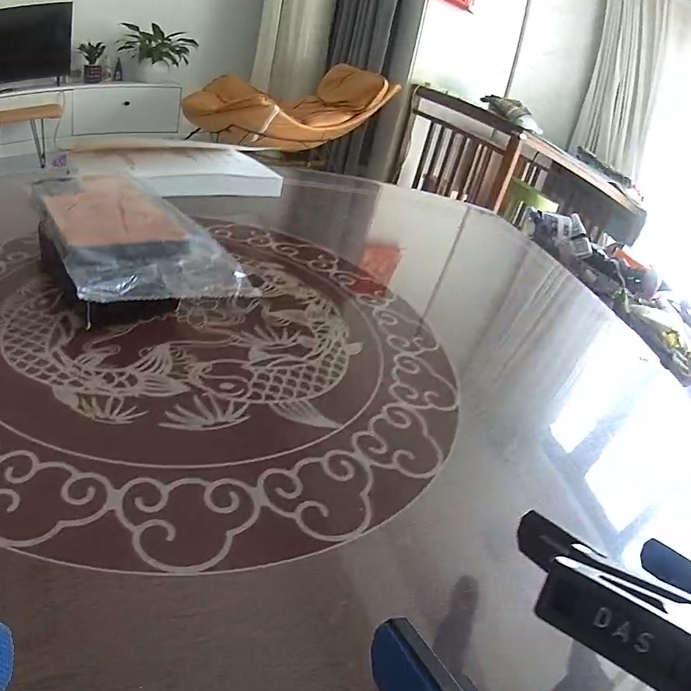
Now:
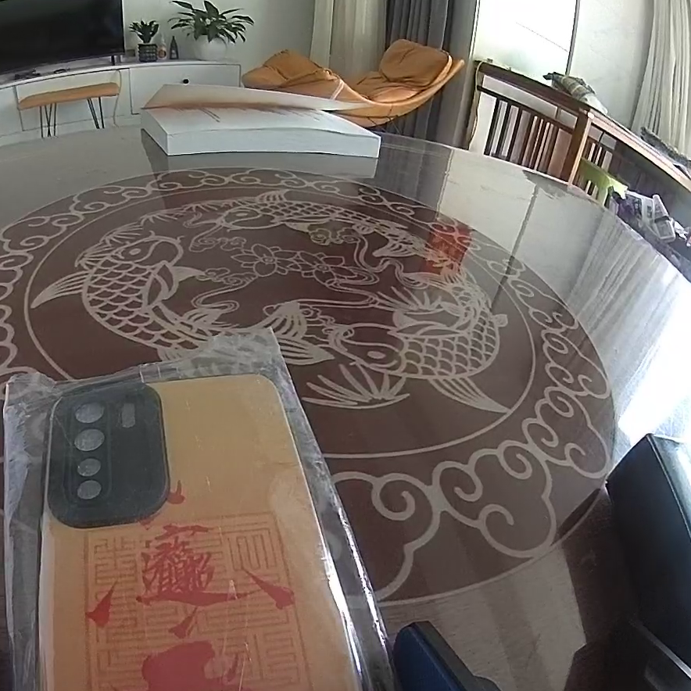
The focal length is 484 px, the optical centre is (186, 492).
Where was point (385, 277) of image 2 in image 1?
[251, 317]
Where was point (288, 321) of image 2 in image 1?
[158, 361]
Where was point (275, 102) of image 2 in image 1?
[191, 146]
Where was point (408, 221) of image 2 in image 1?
[288, 261]
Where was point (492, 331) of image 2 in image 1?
[341, 359]
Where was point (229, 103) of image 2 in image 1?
[147, 148]
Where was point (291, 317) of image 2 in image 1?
[160, 358]
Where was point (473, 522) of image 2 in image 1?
[289, 514]
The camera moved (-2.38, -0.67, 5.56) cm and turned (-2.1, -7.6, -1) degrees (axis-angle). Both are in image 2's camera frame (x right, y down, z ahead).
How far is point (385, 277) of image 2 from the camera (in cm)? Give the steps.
Same point in image 1: (251, 317)
Lens distortion: too large to triangulate
Depth ≈ 21.7 cm
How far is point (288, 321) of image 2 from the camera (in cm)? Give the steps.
Same point in image 1: (158, 361)
Lens distortion: too large to triangulate
Depth ≈ 19.1 cm
